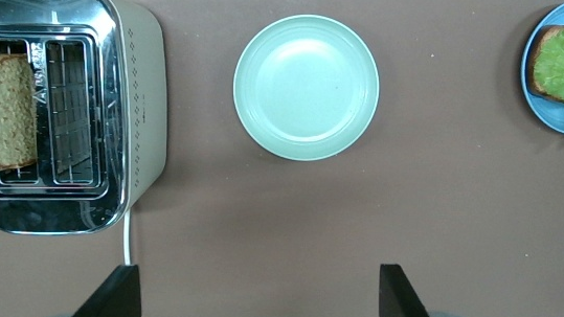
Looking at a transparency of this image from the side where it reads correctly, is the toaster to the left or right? Left.
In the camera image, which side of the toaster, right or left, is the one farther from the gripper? Left.
